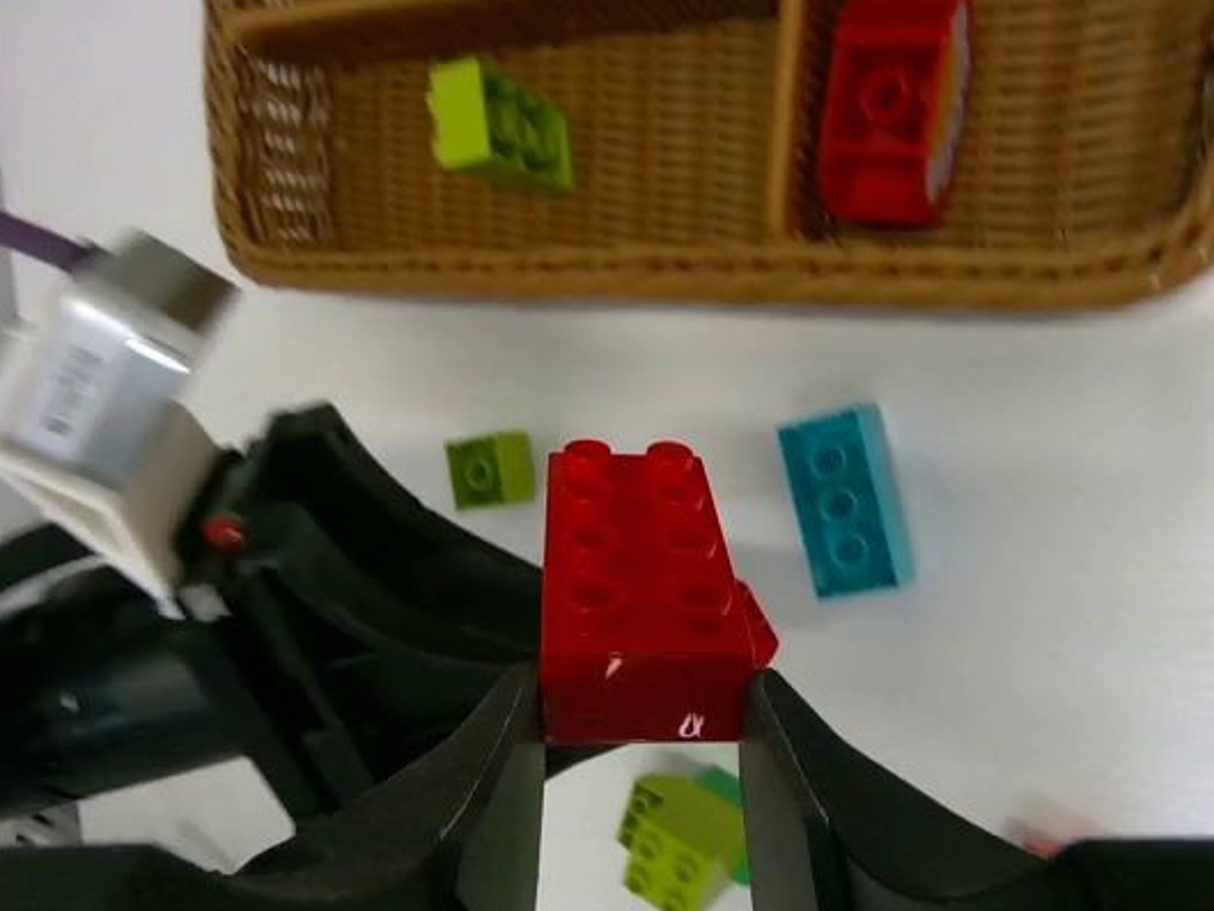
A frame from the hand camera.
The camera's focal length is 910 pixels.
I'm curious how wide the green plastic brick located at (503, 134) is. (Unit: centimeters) 3.7cm, roughly.
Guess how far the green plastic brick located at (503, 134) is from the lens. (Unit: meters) Roughly 0.324m from the viewpoint.
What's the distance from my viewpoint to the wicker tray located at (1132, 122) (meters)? Estimated at 0.259m.
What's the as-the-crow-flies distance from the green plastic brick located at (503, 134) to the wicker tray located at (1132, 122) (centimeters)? Roughly 20.6cm in a straight line.
